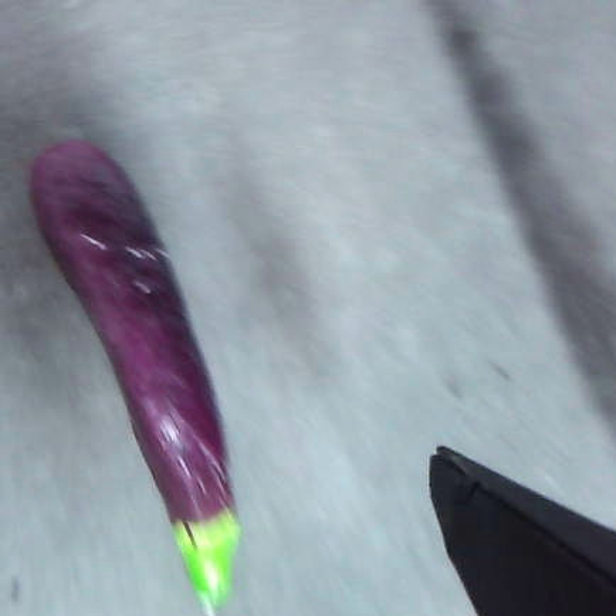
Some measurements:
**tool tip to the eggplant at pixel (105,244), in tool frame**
left 0.038 m; up 0.025 m; forward 0.106 m

